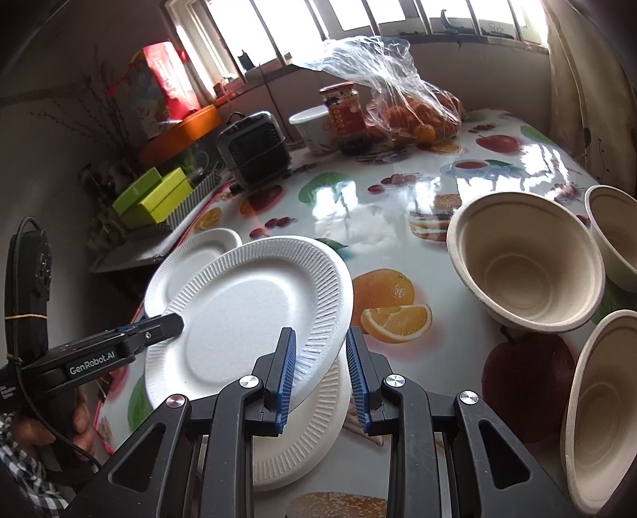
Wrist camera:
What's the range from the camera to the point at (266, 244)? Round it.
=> 0.20 m
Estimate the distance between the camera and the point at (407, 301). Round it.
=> 0.18 m
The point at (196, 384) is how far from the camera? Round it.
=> 0.14 m
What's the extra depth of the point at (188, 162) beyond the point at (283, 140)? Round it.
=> 0.19 m
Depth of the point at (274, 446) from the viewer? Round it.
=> 0.13 m
